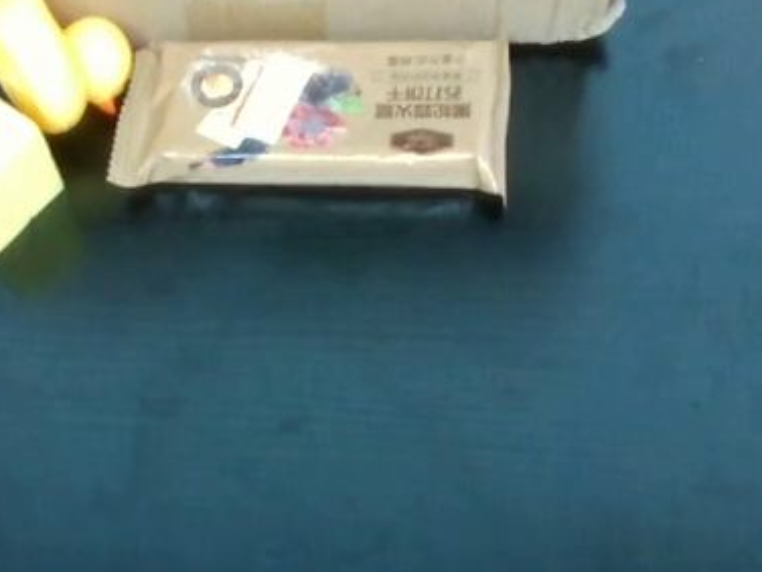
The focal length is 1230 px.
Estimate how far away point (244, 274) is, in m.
0.421
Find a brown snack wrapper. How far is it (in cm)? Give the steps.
Position in the image: (384, 116)
Opposite edges: (124, 110), (506, 118)
Apparent size = sqrt((506 - 124)^2 + (118 - 110)^2) = 382 px
Real size ≈ 13.3 cm
Distance = focal length * real size / apparent size = 1230 * 13.3 / 382 = 42.8 cm
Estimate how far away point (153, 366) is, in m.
0.408
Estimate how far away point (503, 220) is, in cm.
42.1
